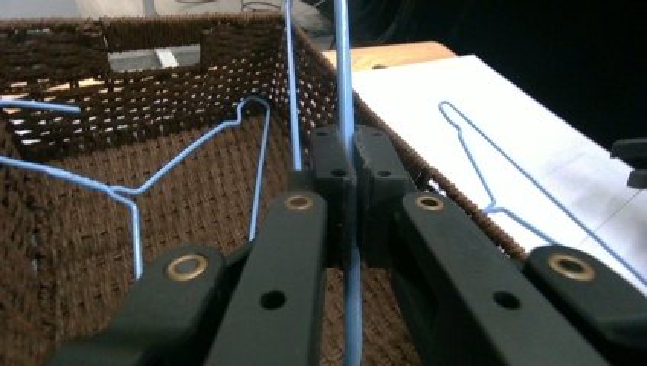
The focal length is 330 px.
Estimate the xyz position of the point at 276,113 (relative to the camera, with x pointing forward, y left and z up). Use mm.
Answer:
(409, 57, 86)

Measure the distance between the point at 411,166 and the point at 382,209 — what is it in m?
0.179

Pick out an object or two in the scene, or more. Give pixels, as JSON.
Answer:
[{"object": "blue hanger", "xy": [345, 84]}]

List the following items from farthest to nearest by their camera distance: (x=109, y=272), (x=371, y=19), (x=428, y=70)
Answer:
(x=371, y=19), (x=428, y=70), (x=109, y=272)

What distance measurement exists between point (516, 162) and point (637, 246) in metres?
0.177

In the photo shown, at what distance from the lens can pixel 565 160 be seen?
20.79 inches

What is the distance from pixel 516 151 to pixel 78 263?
0.562 metres

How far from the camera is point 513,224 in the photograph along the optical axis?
1.312 feet

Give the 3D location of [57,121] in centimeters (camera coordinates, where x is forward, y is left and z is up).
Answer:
(29.0, 23.5, 5.5)

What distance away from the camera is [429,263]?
6.5 centimetres

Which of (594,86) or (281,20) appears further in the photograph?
(594,86)

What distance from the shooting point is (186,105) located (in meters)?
0.360

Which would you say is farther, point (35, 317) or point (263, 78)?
point (263, 78)

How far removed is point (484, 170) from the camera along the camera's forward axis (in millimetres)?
460

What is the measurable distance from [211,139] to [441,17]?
1.544m

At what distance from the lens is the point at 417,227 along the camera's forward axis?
72mm

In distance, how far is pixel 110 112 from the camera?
0.314 m

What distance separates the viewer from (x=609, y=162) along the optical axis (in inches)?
22.00
